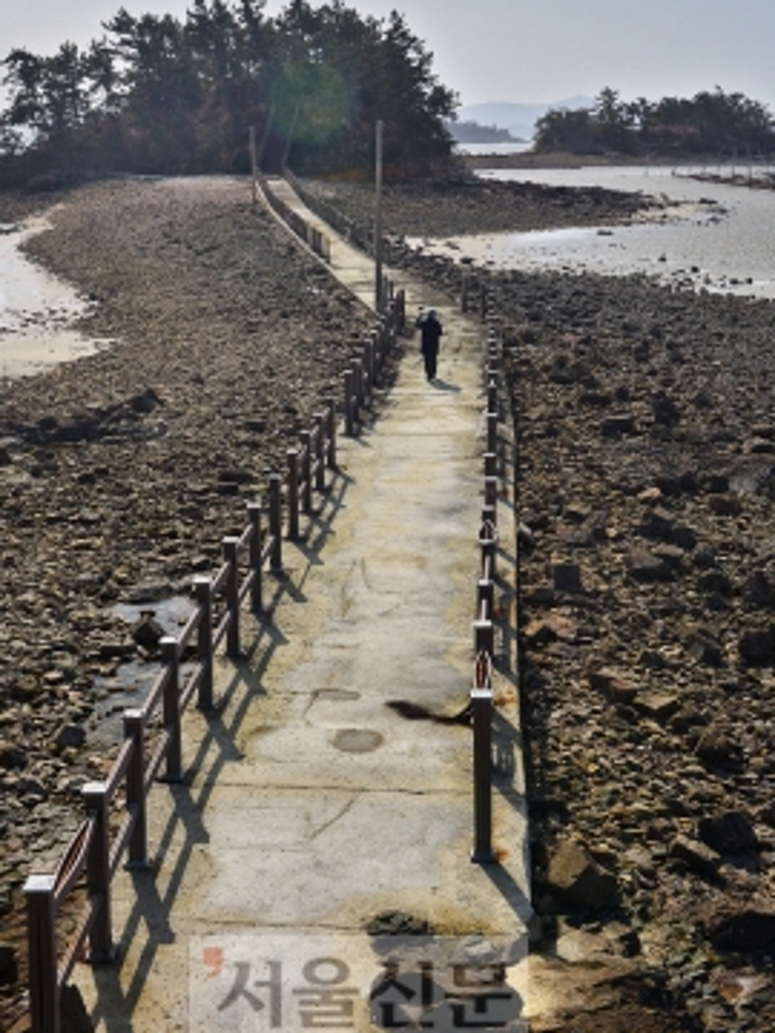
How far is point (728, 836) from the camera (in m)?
8.781
